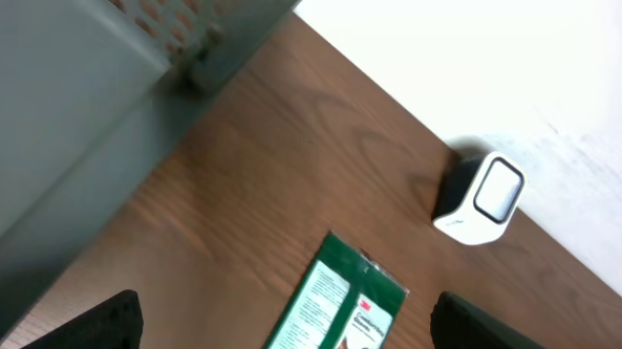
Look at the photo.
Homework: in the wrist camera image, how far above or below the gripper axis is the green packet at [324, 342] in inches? down 10.2 inches
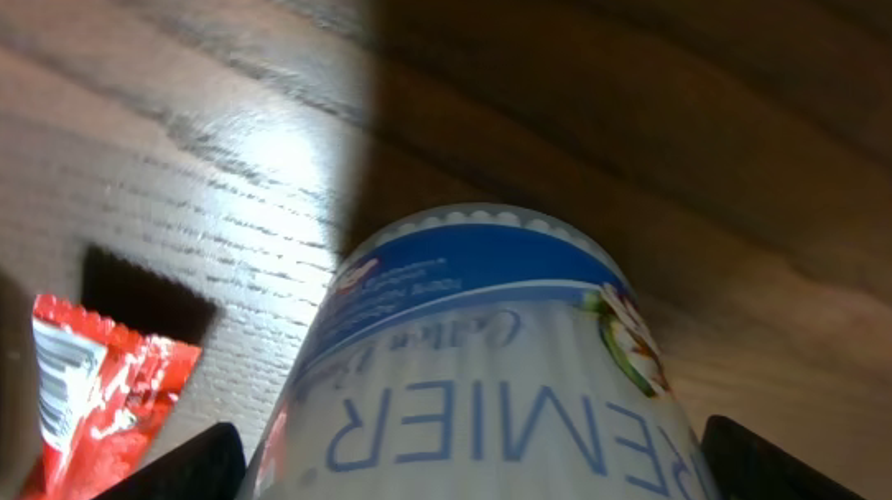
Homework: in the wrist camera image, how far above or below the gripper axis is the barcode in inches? up 0.3 inches
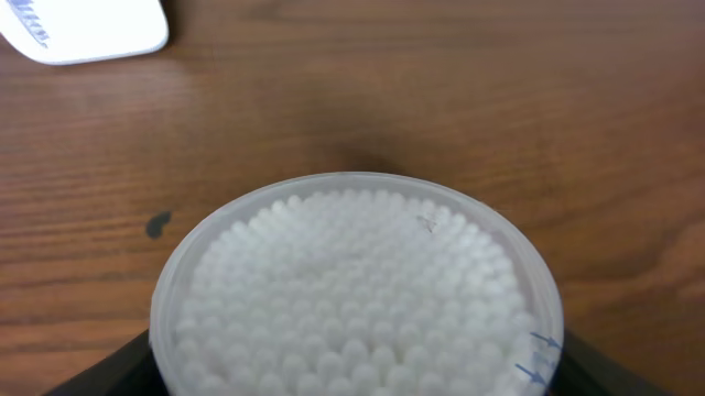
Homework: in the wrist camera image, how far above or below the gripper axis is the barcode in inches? up 3.0 inches
